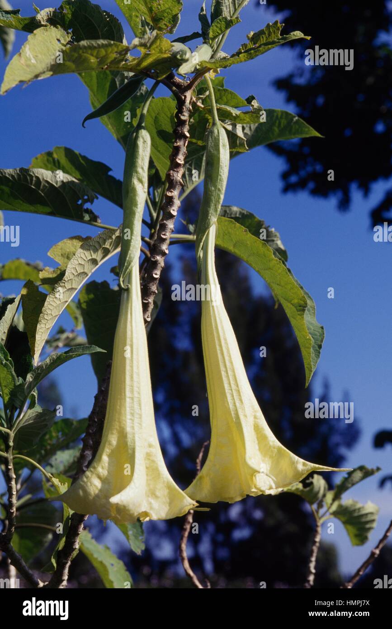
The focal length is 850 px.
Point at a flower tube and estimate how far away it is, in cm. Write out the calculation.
Position in the image: (129, 390)
Edges: (126, 522), (154, 85)
Span in the image = sqrt((154 - 126)**2 + (522 - 85)**2) = 438 px
Actual span ~ 27.5 cm
Depth = focal length * actual span / span in the image = 850 * 27.5 / 438 = 53.4 cm
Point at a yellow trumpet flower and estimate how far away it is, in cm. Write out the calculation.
Position in the image: (235, 414)
Edges: (209, 230), (252, 493)
Span in the image = sqrt((252 - 209)**2 + (493 - 230)**2) = 266 px
Actual span ~ 17.6 cm
Depth = focal length * actual span / span in the image = 850 * 17.6 / 266 = 56.2 cm
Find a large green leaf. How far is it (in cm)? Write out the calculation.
Position in the image: (277, 285)
Edges: (221, 216), (320, 350)
Span in the image = sqrt((320 - 221)**2 + (350 - 216)**2) = 167 px
Actual span ~ 13.0 cm
Depth = focal length * actual span / span in the image = 850 * 13.0 / 167 = 66.2 cm
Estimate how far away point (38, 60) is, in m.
0.536
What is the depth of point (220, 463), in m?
0.551
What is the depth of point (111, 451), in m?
0.529
